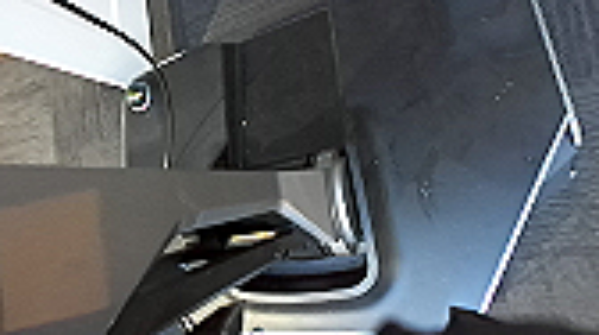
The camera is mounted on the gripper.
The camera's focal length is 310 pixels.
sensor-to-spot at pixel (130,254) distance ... 121 mm
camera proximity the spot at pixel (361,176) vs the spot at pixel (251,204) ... The spot at pixel (251,204)
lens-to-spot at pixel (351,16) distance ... 434 mm
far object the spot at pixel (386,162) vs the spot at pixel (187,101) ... The spot at pixel (187,101)
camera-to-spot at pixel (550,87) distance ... 330 mm
